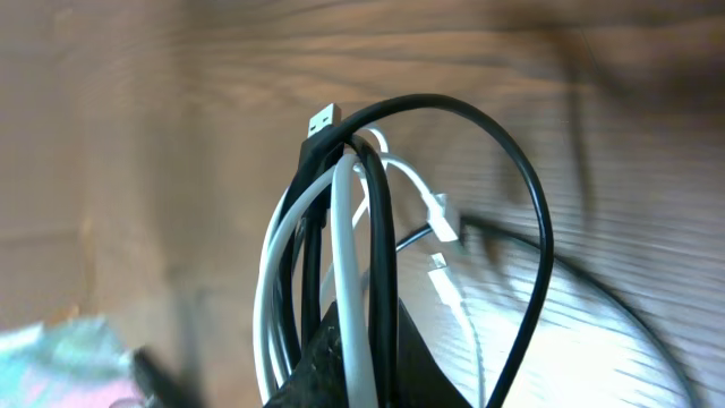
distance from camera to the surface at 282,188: 11.3 inches
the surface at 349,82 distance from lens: 8.9 inches
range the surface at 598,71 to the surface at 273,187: 8.9 inches
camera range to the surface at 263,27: 11.1 inches
